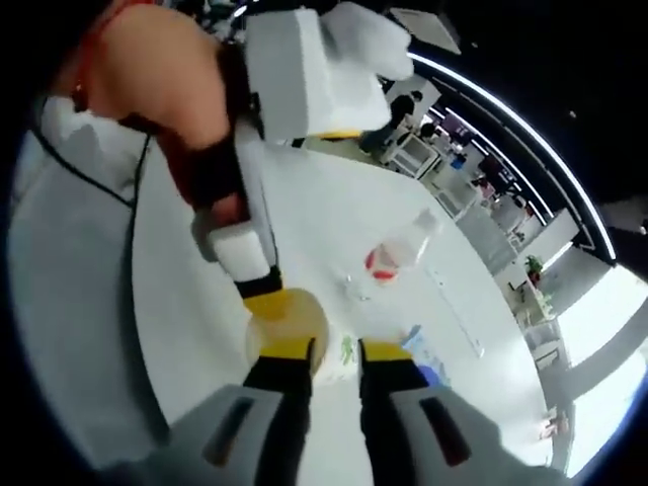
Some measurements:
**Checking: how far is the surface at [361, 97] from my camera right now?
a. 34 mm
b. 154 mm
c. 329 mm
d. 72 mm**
d.

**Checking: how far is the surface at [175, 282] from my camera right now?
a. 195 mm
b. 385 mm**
a.

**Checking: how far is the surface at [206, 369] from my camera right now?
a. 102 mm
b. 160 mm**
b.

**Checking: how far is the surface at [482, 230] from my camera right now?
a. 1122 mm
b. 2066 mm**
a.

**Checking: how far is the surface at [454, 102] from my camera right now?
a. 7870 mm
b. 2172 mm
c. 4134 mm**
c.

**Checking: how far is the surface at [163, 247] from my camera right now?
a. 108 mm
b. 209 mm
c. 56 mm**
b.

